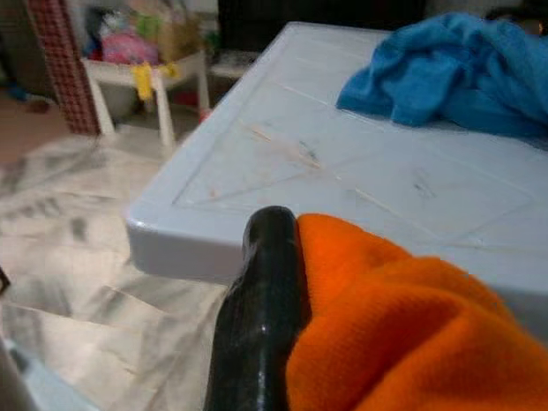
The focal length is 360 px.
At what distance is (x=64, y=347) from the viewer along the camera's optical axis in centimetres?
92.7

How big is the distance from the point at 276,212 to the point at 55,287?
3.990 feet

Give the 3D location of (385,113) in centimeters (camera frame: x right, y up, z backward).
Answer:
(12.0, 10.0, -38.7)

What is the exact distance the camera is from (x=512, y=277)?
0.649ft

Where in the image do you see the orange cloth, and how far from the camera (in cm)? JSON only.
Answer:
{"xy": [394, 337], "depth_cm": 5.8}

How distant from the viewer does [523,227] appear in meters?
0.236

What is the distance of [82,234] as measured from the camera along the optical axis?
1279 millimetres

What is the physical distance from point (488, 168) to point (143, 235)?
0.278 m

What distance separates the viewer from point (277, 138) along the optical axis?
1.068ft

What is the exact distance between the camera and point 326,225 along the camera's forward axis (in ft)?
0.271

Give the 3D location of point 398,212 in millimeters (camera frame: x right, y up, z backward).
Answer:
(84, -4, -242)

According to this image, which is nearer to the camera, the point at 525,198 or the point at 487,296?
the point at 487,296

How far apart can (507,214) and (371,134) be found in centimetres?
14.1

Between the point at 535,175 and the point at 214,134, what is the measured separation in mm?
275

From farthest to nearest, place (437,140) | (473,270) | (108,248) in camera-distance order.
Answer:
1. (108,248)
2. (437,140)
3. (473,270)

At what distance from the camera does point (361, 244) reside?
0.074 metres

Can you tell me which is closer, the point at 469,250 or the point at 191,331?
the point at 469,250

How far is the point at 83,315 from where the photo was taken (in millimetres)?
1005
